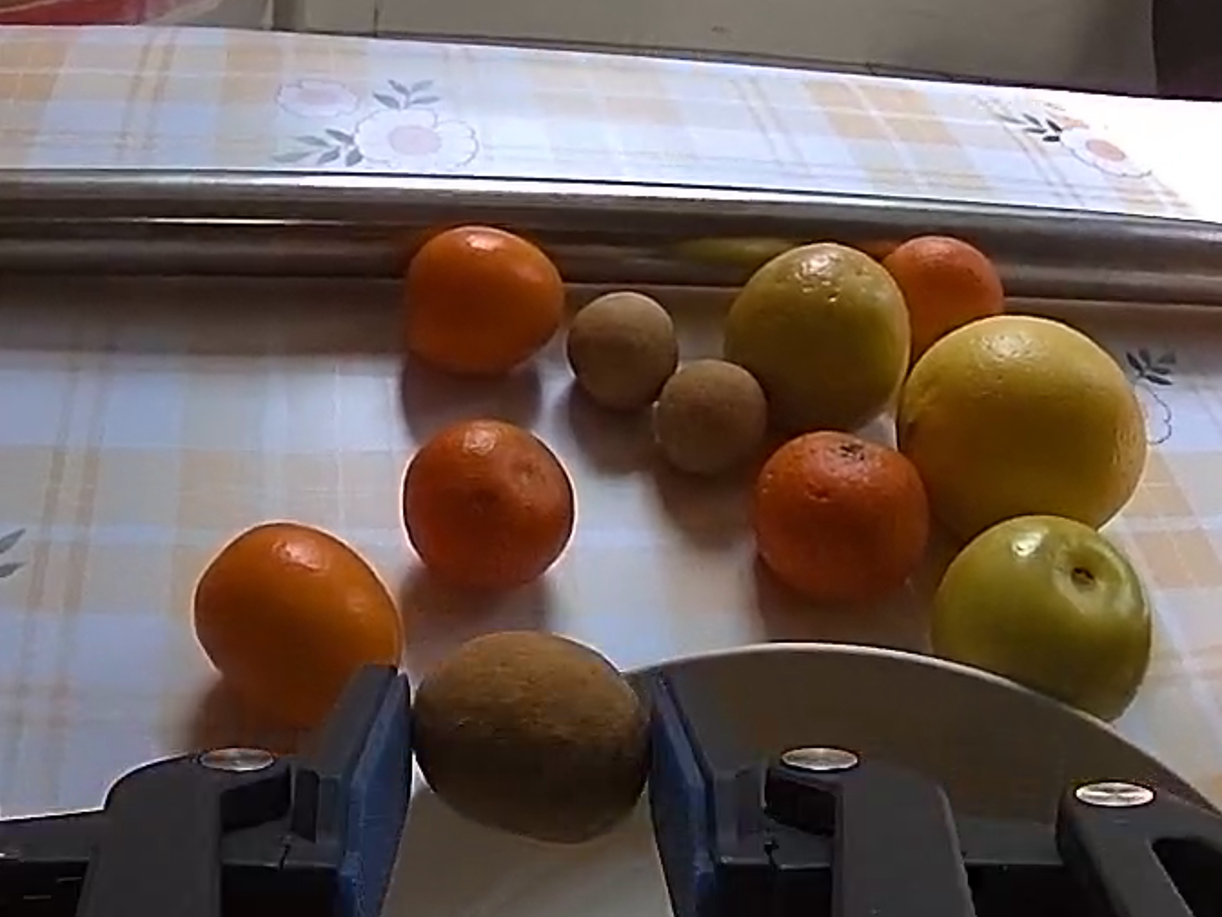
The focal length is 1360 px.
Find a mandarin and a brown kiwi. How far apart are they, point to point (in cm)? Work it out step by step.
Mandarin: pixel (296, 618), depth ≈ 23.6 cm
Brown kiwi: pixel (531, 736), depth ≈ 14.4 cm
Offset in the image plane ≈ 4.1 cm
Depth offset = 23.6 − 14.4 = 9.2 cm
Straight-line distance = √(offset in the image plane² + depth offset²) = √(4.1² + 9.2²) = 10.1 cm
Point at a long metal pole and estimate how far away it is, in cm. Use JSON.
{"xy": [180, 222], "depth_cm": 33.6}
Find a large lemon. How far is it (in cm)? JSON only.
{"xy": [1021, 423], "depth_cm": 28.5}
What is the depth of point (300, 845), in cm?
10.4
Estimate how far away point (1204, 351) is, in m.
0.389
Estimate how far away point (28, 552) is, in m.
0.275
